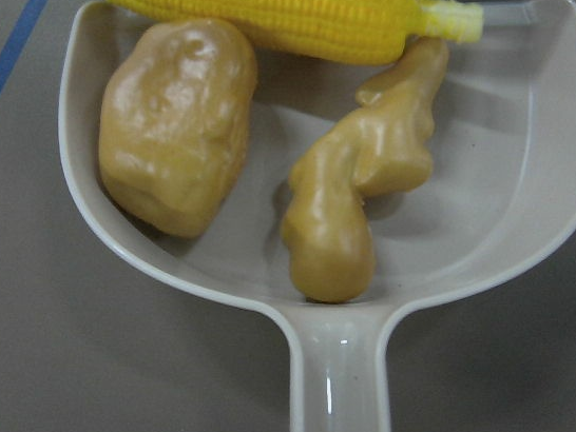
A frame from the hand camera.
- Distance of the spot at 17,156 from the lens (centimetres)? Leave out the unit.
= 25.1
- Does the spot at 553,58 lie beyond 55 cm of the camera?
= No
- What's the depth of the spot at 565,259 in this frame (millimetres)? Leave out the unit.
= 224
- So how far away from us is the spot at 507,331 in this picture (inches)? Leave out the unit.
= 8.6
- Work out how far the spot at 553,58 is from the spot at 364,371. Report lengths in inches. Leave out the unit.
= 7.4
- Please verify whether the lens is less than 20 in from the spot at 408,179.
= Yes
